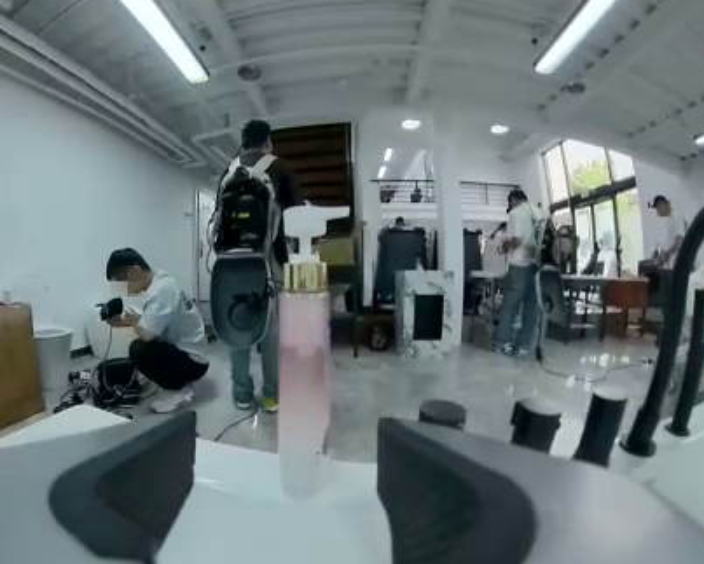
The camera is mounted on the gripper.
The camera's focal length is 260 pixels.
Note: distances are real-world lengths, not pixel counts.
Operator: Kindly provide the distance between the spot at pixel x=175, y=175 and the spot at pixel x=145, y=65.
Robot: 1.89 m.
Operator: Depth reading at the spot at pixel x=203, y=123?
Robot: 2.77 m.
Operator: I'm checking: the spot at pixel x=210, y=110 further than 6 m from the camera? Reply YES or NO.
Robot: NO.
